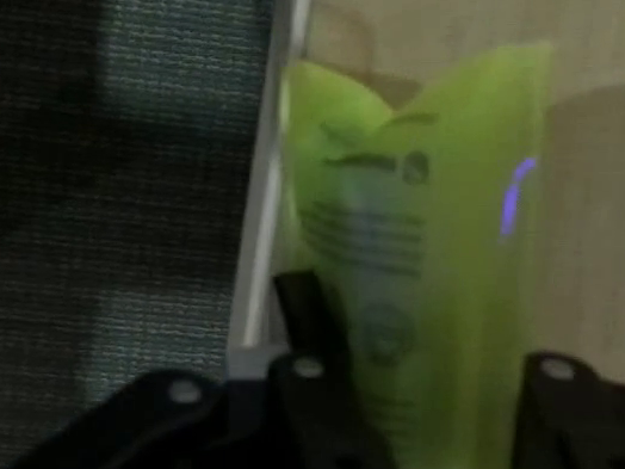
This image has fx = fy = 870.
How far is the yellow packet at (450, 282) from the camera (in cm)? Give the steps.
Physical size: about 3.3 cm
Endpoints: (315, 273), (529, 288)
Size in the image = sqrt((529 - 315)^2 + (288 - 273)^2) = 215 px
Distance from the camera = focal length * physical size / size in the image = 870 * 3.3 / 215 = 13.4 cm
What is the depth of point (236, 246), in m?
1.010
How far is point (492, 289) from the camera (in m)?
0.129
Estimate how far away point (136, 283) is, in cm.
100.4
